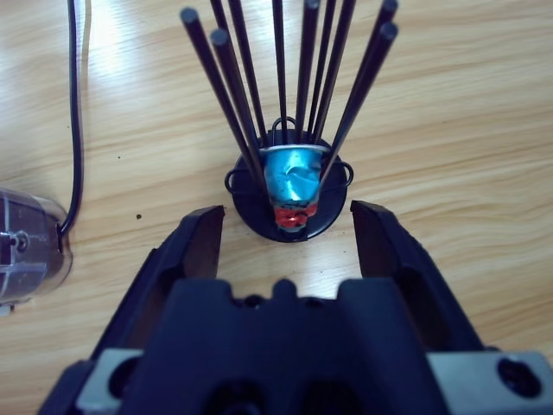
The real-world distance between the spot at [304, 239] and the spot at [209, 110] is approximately 0.163 m.
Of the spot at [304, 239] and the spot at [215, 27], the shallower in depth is the spot at [304, 239].
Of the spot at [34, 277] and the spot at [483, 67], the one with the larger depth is the spot at [483, 67].
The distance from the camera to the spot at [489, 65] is 0.267 m.
